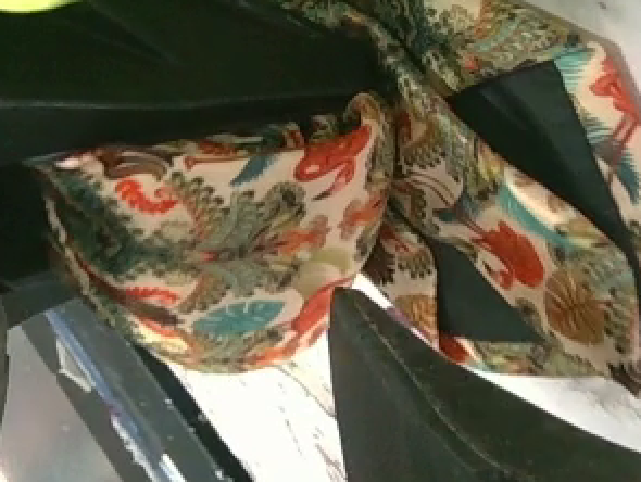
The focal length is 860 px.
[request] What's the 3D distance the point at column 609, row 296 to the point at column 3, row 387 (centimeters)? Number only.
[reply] 9.6
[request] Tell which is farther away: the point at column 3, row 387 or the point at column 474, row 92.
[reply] point at column 474, row 92
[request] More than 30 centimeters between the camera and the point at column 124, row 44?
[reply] no
